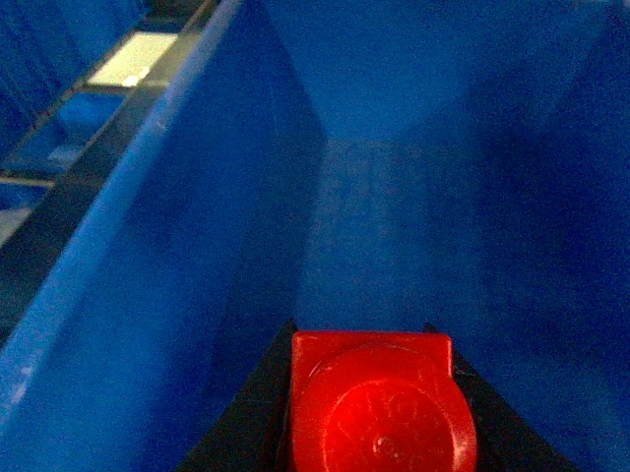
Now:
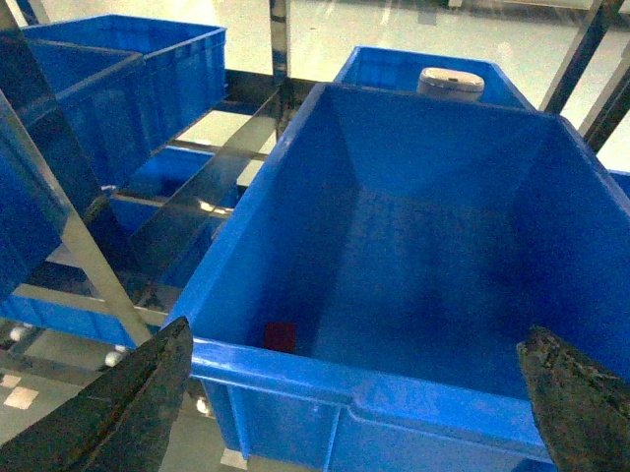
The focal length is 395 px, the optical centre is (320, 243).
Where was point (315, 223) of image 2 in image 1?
[265, 200]
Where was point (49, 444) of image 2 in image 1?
on the gripper
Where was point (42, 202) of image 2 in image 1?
out of view
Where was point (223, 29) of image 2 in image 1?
out of view
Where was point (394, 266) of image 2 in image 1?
[379, 258]
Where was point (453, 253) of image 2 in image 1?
[463, 224]
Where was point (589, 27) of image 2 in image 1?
out of view
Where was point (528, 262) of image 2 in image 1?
[572, 229]
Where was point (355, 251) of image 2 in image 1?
[323, 238]
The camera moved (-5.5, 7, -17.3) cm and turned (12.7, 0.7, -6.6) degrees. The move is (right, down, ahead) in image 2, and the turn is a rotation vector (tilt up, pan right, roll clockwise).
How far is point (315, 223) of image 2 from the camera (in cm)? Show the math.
In image 1: (265, 200)
Lens distortion: small
Without the rotation = (265, 200) rotated by (-12.7, -0.7, 6.6) degrees = (260, 281)
Disparity in y = 281 − 223 = 58 px
Pixels from centre = 281 − 243 = 38 px
Depth = (focal length × move down − pixels from centre × move ahead) ÷ disparity = (395 × 7 − 38 × (-17.3)) ÷ 58 = (2765 − (-657.4)) ÷ 58 = 3422.4 ÷ 58 = 59.0 cm
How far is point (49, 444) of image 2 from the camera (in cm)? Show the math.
In image 1: it moves with the camera, so can't triangulate
Depth by eye ≈ 6.1 cm
